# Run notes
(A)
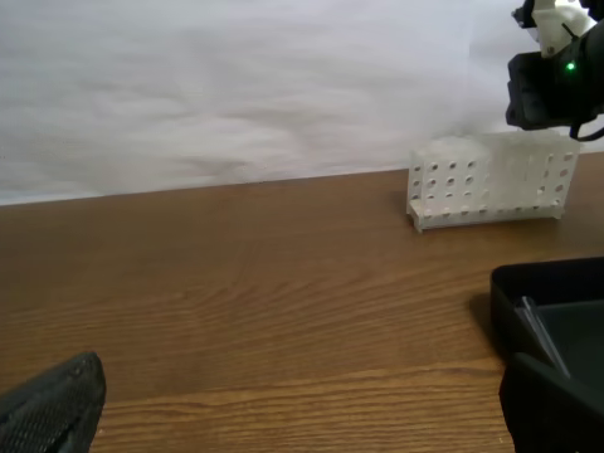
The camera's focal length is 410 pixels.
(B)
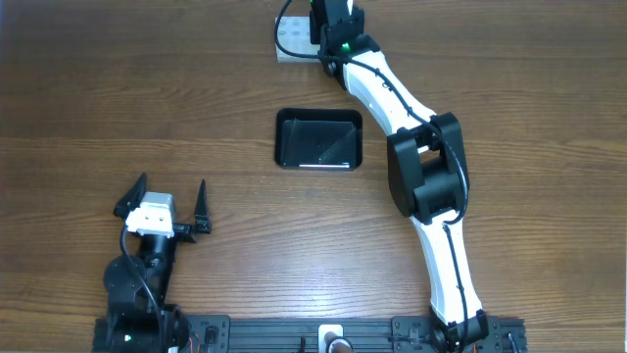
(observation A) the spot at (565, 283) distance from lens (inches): 13.8
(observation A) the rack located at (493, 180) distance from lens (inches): 18.2
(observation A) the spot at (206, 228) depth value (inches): 20.5
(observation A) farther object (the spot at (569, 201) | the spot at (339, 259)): spot at (569, 201)
